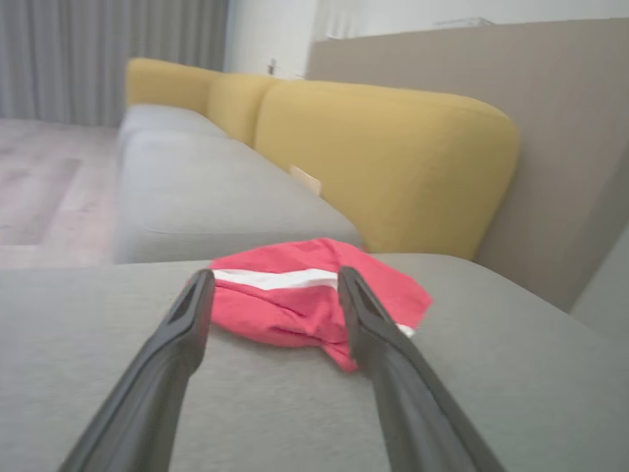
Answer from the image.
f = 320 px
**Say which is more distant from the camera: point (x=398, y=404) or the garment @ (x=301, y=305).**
That's the garment @ (x=301, y=305).

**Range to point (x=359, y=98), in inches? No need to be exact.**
Close to 38 inches.

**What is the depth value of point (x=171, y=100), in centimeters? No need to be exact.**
Looks like 249 centimeters.

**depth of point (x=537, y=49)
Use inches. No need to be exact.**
It's 33 inches away.

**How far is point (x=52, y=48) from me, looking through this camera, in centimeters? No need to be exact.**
260 centimeters.

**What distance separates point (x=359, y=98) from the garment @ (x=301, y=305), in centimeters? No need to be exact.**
About 81 centimeters apart.

